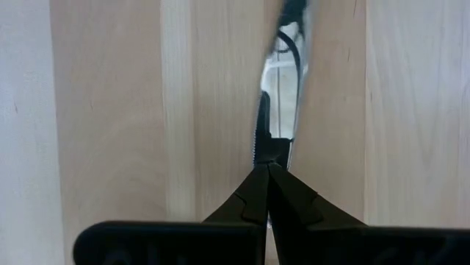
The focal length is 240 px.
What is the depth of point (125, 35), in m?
0.09
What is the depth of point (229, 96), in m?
0.10
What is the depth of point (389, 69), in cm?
10.0
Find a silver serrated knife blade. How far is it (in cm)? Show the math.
Pixel: (286, 63)
Edges: (261, 78), (302, 86)
Size in pixels = sqrt((302 - 261)**2 + (86 - 78)**2) = 42 px
Real size ~ 1.8 cm
Distance = focal length * real size / size in pixels = 240 * 1.8 / 42 = 10.3 cm
